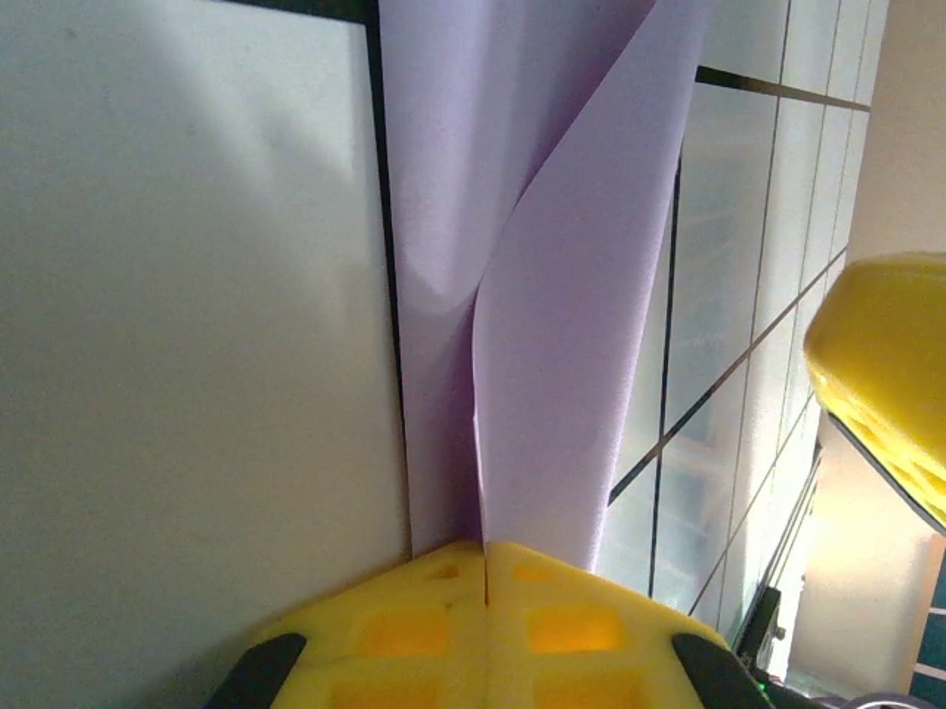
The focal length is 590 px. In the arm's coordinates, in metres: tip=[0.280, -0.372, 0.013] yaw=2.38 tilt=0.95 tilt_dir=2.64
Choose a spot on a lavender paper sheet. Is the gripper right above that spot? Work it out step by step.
Lavender paper sheet: at (537, 111)
Spot straight below the gripper: (451, 558)
Offset right in the image ≈ 0.016 m
Offset up in the image ≈ 0.070 m
Image right, in the arm's axes = (cos(yaw), sin(yaw)) = (cos(2.38), sin(2.38)) = (-0.724, 0.690)
Image up, in the arm's axes = (-sin(yaw), cos(yaw)) = (-0.690, -0.724)
Move = offset right × image right + offset up × image up = 0.016 × (-0.724, 0.690) + 0.070 × (-0.690, -0.724) = (-0.060, -0.040) m
Target = tip + move = (0.280, -0.372) + (-0.060, -0.040) = (0.220, -0.412) m
Length of the move = √((-0.060)² + (-0.040)²) = 0.072 m
Lined up (within 0.02 m)? 0.072 ≥ 0.02, so no
